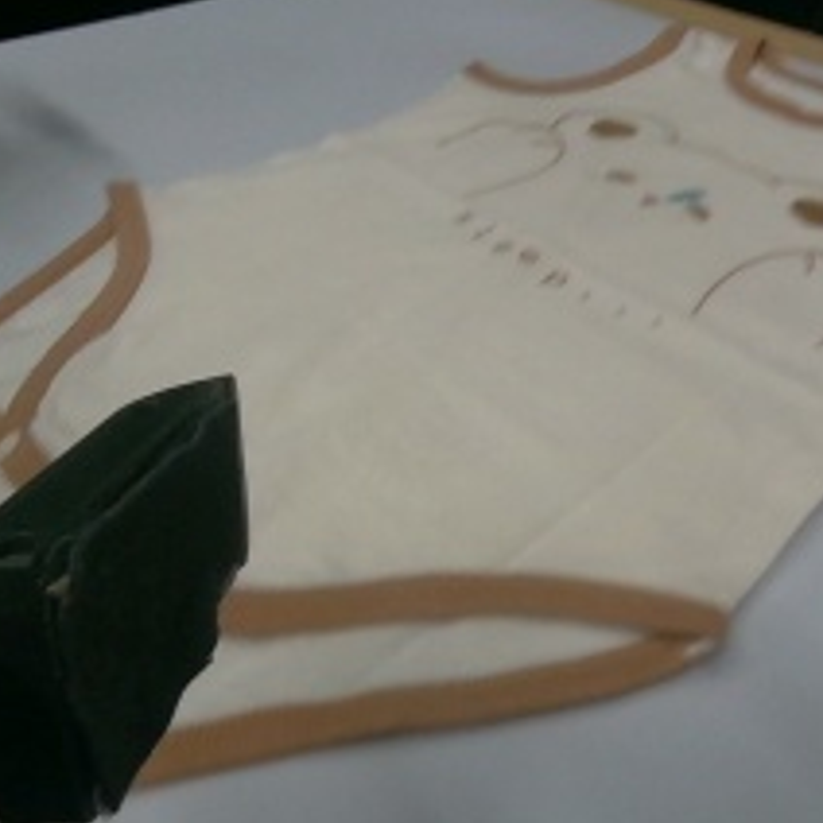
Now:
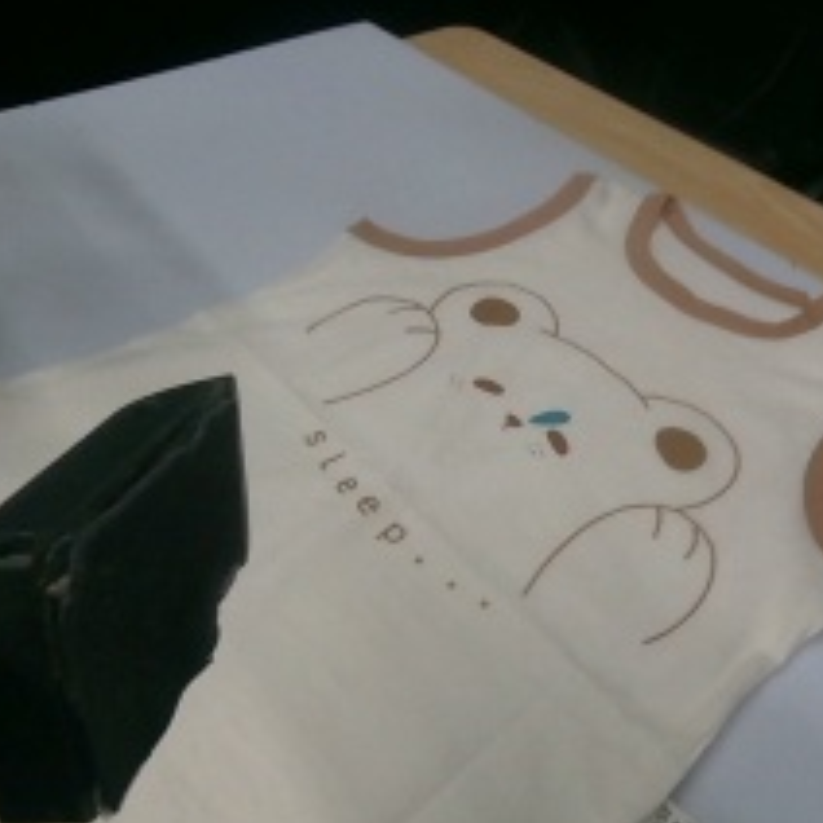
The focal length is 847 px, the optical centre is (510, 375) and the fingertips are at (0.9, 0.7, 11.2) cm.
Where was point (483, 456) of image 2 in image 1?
[628, 224]
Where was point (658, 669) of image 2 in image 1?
out of view
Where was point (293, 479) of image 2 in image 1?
[448, 246]
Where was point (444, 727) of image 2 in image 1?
[641, 405]
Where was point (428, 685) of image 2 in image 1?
[618, 377]
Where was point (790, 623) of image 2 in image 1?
out of view
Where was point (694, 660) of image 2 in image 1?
out of view
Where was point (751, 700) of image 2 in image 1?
out of view
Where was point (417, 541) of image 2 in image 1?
[580, 283]
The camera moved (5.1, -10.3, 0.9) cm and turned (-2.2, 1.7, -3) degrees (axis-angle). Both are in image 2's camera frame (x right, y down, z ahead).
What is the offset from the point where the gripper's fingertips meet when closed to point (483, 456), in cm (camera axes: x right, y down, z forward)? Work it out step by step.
Same point in image 1: (628, 224)
Lens distortion: small
Without the rotation = (628, 224) rotated by (2.2, -1.7, 3) degrees = (612, 197)
Disparity in y = 197 - 456 = -259 px
Pixels from centre = 197 - 375 = -178 px
Depth = (focal length · move down - pixels from centre · move ahead) / disparity = (847 · (-10.3) - (-178) · 0.9) / (-259) = (-8724.1 - (-160.2)) / (-259) = -8563.9 / (-259) = 33.1 cm
Right of the camera = (x - centre x) · depth / focal length = (483 - 510) · 33.1 / 847 = -1.1 cm
Down from the camera = (y - centre y) · depth / focal length = (456 - 375) · 33.1 / 847 = 3.2 cm
Offset = (right, down, depth) - fingertips = (-1.1, 3.2, 33.1) - (0.9, 0.7, 11.2) = (-2.0, 2.5, 21.9) cm
If I closed now, would that point be between the fingertips? no
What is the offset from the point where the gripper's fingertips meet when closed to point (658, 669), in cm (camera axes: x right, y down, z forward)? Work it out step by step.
Same point in image 1: out of view, so can't triangulate
Depth ≈ 26.6 cm
Right of the camera = (x - centre x) · depth / focal length = (658 - 510) · 26.6 / 847 = 4.6 cm
Down from the camera = (y - centre y) · depth / focal length = (669 - 375) · 26.6 / 847 = 9.2 cm
Offset = (right, down, depth) - fingertips = (4.6, 9.2, 26.6) - (0.9, 0.7, 11.2) = (3.7, 8.5, 15.4) cm
If I closed now, would that point be between the fingertips? no
